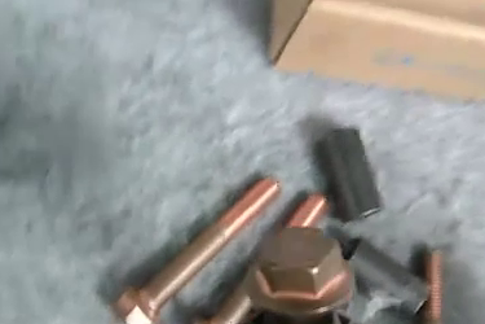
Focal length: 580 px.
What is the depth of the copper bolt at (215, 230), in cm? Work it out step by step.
True size: about 7.4 cm
Opposite edges: (126, 321), (269, 177)
Size in pixels = sqrt((269 - 126)^2 + (321 - 177)^2) = 203 px
Distance from the camera = focal length * true size / size in pixels = 580 * 7.4 / 203 = 21.1 cm
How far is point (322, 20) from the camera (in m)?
0.195
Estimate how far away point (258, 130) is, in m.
0.231
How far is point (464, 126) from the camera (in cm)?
26.0
